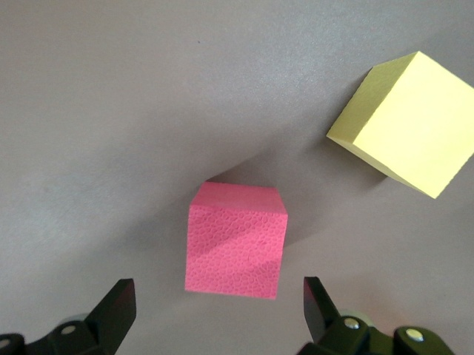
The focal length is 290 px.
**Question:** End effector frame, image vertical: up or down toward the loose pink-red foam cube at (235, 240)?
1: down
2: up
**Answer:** 2

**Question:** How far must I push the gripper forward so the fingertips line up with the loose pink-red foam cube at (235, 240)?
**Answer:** 0.014 m.

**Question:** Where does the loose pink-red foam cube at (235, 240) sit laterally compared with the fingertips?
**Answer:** 0.009 m to the right.

